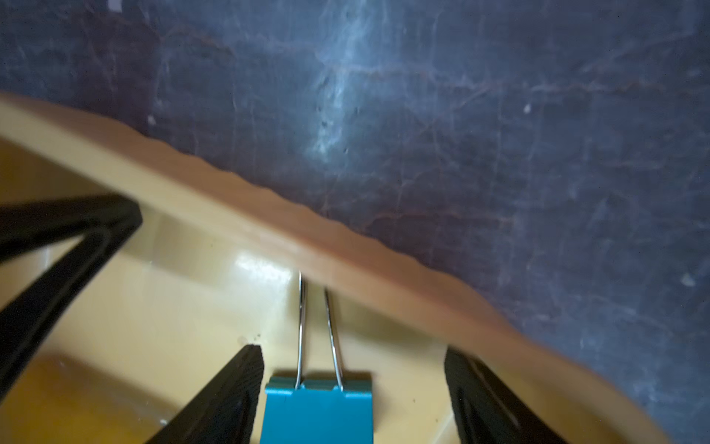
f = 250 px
To line the hand up with the blue binder clip, how far left or right, and how far up or down? Roughly is fine.
=> left by 2 cm, down by 3 cm
